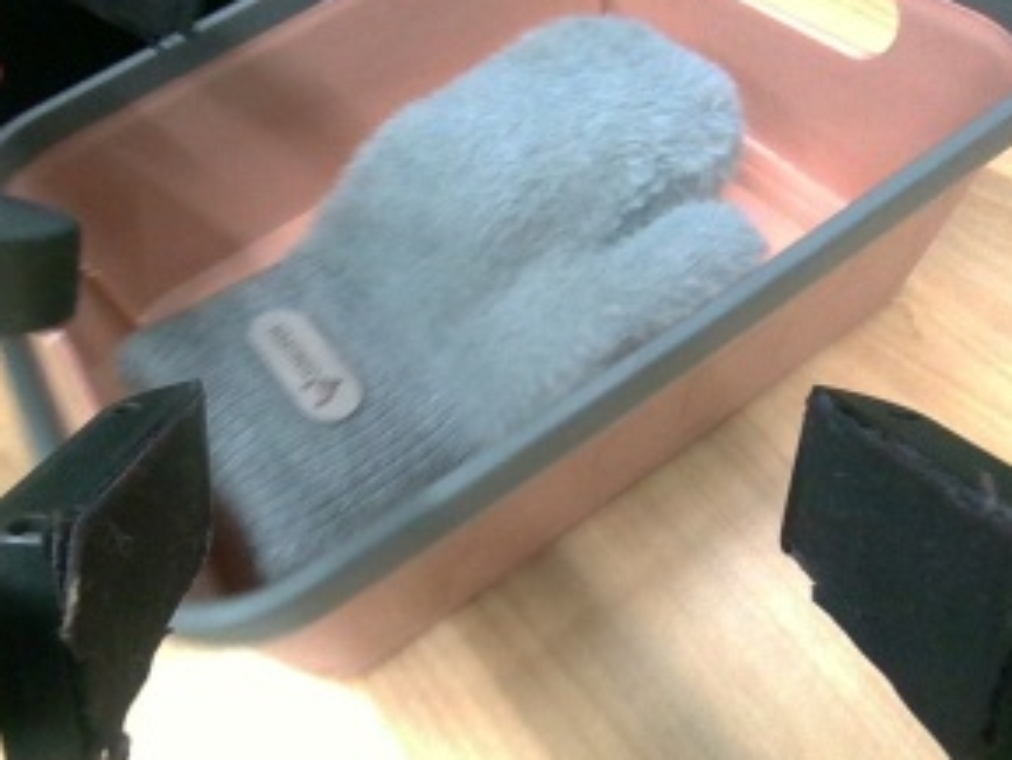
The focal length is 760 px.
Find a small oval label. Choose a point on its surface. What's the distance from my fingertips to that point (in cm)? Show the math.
Where the fingertips would meet: at (482, 439), depth ≈ 11.2 cm
Small oval label: at (313, 372), depth ≈ 19.0 cm
Forward = object depth - fingertip depth = 19.0 - 11.2 = 7.8 cm
Right of the fingertips ≈ -3.6 cm
Down from the fingertips ≈ -1.2 cm
Total distance = √(forward² + right² + down²) = √(7.8² + (-3.6)² + (-1.2)²) = 8.7 cm
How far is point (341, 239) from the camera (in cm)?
21.7
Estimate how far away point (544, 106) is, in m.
0.23
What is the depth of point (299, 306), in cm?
20.2
